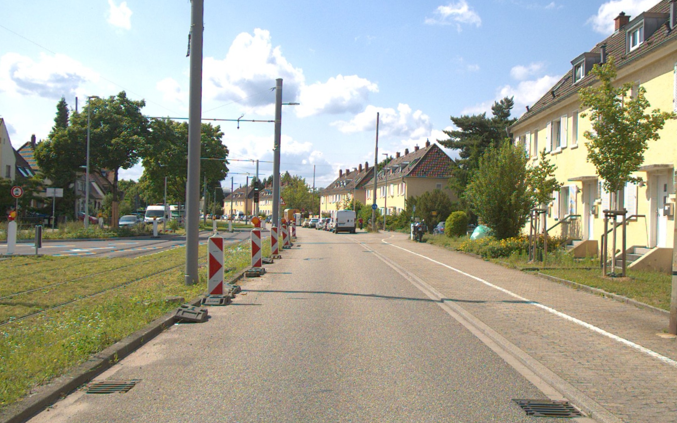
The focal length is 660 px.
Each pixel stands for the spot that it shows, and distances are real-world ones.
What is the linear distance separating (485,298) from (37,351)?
796 centimetres

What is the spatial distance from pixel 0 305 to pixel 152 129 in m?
42.3

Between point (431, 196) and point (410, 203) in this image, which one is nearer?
point (431, 196)

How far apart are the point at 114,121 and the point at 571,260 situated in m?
37.4

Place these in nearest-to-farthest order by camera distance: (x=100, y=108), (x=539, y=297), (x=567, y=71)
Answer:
(x=539, y=297)
(x=567, y=71)
(x=100, y=108)

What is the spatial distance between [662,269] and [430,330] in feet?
39.6

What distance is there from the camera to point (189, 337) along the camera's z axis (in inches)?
338

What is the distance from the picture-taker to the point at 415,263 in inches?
859

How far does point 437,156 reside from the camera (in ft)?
257

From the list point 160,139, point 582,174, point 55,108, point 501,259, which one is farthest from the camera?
point 55,108

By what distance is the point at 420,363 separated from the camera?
693 centimetres

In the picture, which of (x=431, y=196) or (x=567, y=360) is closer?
(x=567, y=360)

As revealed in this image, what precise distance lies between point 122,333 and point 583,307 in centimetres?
757

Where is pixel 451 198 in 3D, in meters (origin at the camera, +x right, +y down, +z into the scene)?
(11.50, -1.21, 66.40)

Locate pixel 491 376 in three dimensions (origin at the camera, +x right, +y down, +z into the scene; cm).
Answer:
(151, 156, 640)

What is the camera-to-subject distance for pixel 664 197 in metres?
19.3

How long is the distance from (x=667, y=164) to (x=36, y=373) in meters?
17.4

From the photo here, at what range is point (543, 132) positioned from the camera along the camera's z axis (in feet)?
101

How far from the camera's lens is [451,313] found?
10.7 m

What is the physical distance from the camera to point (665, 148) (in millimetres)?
18877

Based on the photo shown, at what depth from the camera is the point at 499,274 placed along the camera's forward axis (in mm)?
17703

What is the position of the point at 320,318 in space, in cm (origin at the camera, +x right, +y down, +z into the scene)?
(-27, 153, 981)

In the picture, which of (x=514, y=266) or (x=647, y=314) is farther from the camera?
(x=514, y=266)
